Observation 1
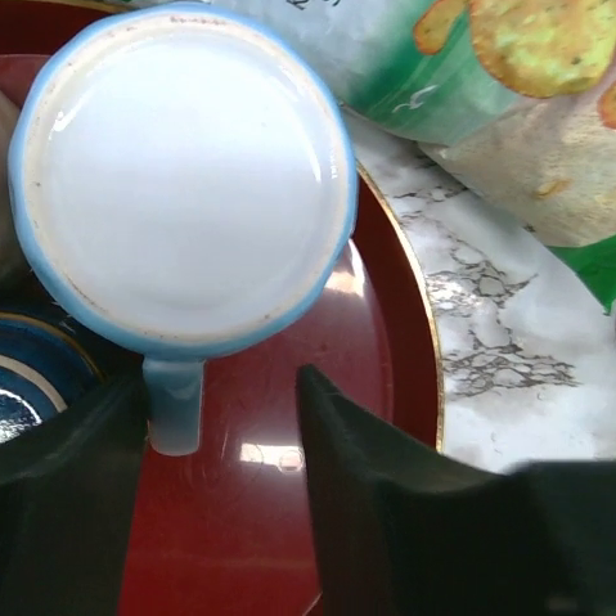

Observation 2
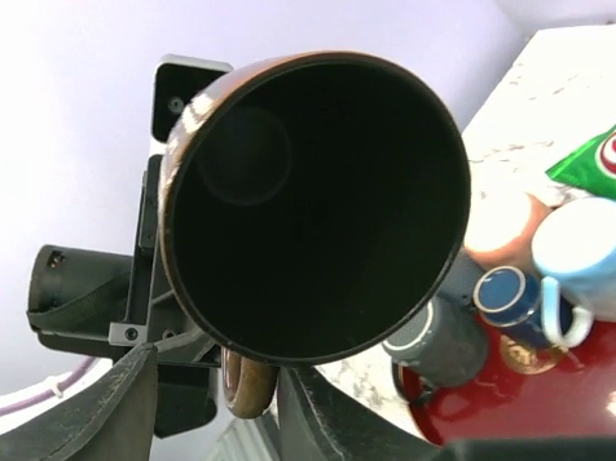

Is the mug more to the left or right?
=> Right.
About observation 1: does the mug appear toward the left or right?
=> Left.
